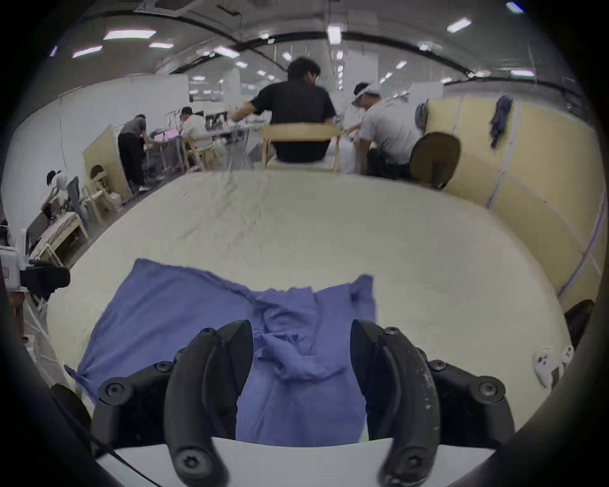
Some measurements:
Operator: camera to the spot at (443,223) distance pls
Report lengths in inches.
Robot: 20.2 in
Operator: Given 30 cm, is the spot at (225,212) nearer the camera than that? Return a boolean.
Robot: false
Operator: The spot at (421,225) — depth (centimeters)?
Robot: 49.6 cm
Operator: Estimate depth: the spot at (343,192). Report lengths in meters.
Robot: 0.653 m
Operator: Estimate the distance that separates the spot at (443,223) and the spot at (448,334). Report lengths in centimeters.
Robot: 43.6 cm
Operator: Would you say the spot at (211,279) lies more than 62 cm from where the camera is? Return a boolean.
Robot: false
